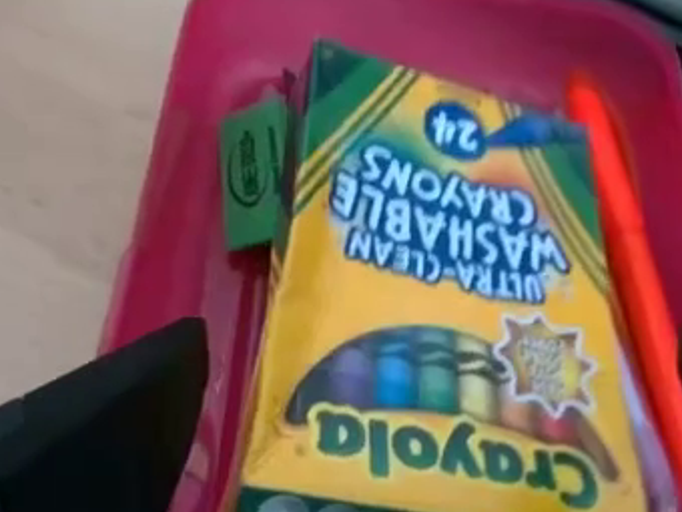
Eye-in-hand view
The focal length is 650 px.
**Estimate the true distance between pixel (275, 466) and pixel (406, 412). Reply in plain English.**
The segment joining pixel (275, 466) and pixel (406, 412) has a length of 2.3 cm.

**Please identify which of pixel (524, 284) and pixel (406, 412) is nearest the camera. Reply in plain English.**
Comparing how far pixel (524, 284) and pixel (406, 412) are from the camera, the nearer is pixel (406, 412).

**How far do you reckon pixel (442, 141) is from pixel (524, 284)? Reply in plain English.**
The straight-line distance between pixel (442, 141) and pixel (524, 284) is 3.6 cm.

**How far away from the viewer does pixel (275, 466) sit? Reply in plain English.**
The camera depth at pixel (275, 466) is 9.4 cm.

